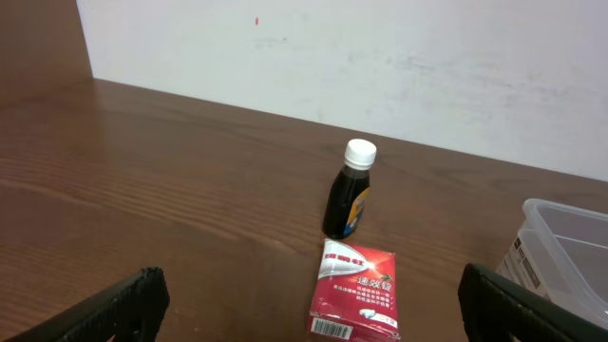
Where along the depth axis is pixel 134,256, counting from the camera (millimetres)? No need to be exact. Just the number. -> 293
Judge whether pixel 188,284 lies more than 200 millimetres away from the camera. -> Yes
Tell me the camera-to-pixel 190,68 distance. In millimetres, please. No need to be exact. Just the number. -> 595
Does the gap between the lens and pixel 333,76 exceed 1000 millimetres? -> No
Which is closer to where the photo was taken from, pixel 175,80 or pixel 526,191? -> pixel 526,191
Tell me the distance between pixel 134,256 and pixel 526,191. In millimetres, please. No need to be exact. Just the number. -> 574
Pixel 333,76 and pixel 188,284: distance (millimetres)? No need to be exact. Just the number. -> 421
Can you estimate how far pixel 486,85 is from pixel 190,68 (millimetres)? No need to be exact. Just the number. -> 539
